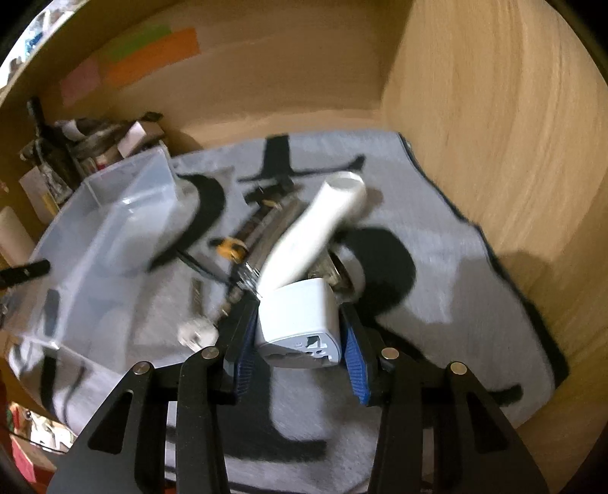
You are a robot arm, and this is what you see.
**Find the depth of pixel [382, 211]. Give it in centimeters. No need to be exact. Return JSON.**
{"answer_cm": 23}

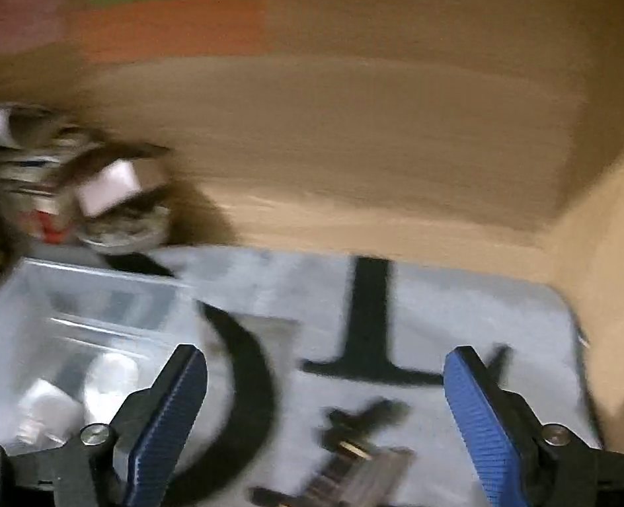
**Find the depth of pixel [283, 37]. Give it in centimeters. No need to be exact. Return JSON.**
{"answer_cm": 34}

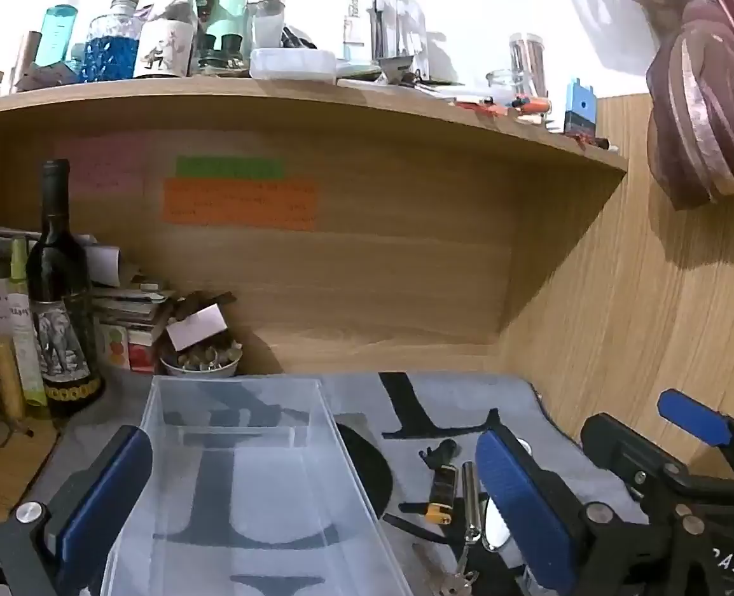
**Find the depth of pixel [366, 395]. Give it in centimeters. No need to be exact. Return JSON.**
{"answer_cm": 50}

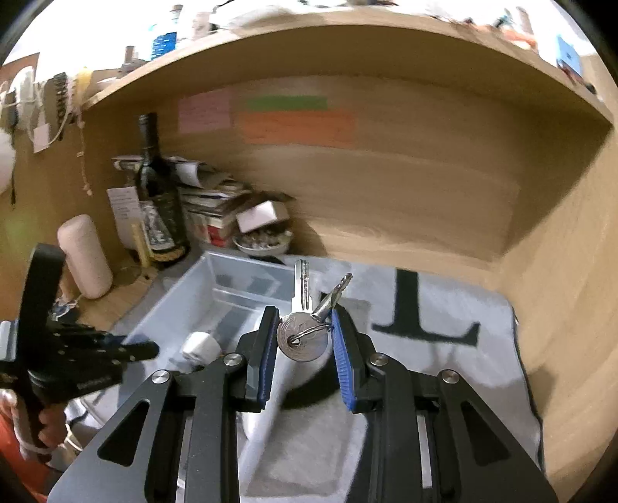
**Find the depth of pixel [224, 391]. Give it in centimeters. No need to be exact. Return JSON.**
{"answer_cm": 6}

